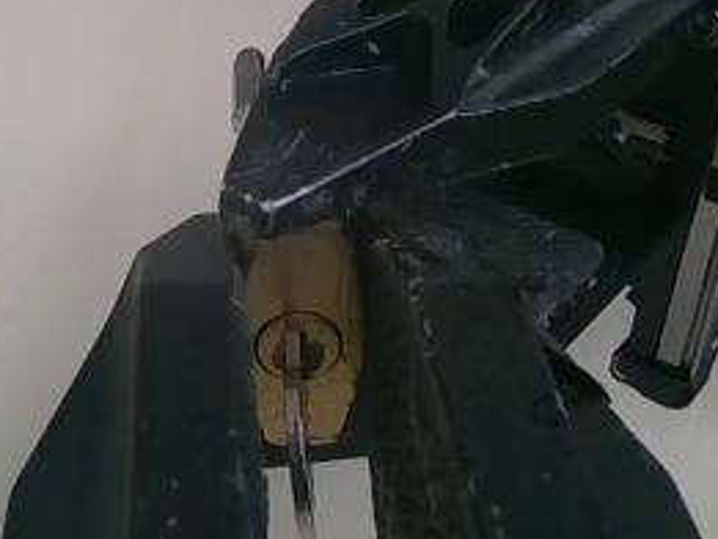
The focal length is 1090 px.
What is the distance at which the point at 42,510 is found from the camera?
6.6 centimetres

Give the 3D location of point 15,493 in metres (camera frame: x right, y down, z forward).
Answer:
(-0.022, 0.014, 0.068)

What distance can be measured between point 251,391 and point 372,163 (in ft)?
0.068

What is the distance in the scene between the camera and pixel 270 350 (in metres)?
0.098

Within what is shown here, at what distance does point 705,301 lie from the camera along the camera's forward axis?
0.495 feet

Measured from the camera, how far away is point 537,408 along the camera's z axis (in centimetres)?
7.1

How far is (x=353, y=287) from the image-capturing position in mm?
97

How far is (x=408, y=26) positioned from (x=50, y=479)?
0.048 m

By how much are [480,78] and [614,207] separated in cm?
5.5

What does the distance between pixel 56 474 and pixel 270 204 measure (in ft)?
0.076

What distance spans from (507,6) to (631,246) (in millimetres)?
53

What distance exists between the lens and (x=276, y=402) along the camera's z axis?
100 mm

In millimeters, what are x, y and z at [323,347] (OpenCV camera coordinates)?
(-3, 7, 99)

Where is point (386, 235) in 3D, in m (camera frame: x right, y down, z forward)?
(0.002, -0.003, 0.092)

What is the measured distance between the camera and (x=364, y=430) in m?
0.102

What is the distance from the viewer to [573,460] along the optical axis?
0.225 ft

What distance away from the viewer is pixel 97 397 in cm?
7.3
